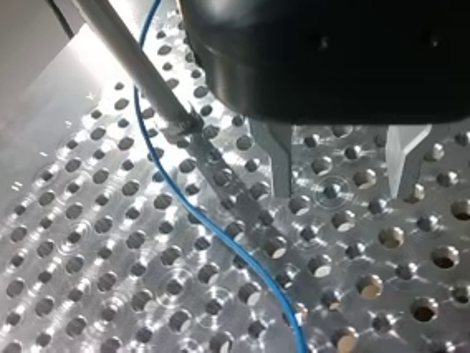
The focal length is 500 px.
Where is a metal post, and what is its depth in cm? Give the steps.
Position in the image: (138, 63)
Edges: (108, 47), (130, 32)
Size in the image = sqrt((130 - 108)**2 + (47 - 32)**2) = 27 px
True size ~ 1.0 cm
Depth = focal length * true size / size in the image = 500 * 1.0 / 27 = 18.5 cm
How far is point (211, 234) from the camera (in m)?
0.207
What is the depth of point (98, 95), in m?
0.273
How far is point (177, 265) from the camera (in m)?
0.202
